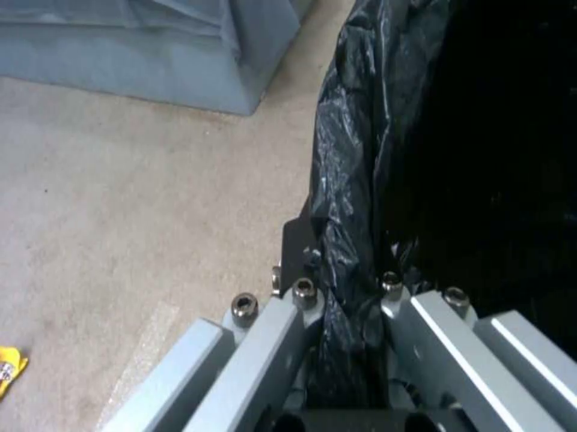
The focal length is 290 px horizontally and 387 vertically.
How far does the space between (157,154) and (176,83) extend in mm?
139

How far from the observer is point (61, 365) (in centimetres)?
51.0

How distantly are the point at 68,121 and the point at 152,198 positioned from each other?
445mm

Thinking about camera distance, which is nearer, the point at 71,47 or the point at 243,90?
the point at 243,90

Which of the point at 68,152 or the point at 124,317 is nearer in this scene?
the point at 124,317

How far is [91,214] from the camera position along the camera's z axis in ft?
2.186

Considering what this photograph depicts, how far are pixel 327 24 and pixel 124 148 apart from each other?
0.594m

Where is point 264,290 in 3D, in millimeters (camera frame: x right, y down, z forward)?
(-40, 88, 492)

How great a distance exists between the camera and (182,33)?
60.3 centimetres

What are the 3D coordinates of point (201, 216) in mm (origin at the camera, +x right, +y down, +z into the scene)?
(-177, -5, 598)

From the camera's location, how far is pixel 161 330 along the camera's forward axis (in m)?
0.503

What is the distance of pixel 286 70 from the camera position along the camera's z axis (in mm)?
758

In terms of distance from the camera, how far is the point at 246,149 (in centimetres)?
66.0

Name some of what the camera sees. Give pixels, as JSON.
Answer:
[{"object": "yellow wrapper", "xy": [8, 372]}]

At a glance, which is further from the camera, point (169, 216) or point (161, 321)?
point (169, 216)

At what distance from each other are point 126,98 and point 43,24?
8.90 inches

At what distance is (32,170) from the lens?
784 mm

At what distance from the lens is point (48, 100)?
0.933m
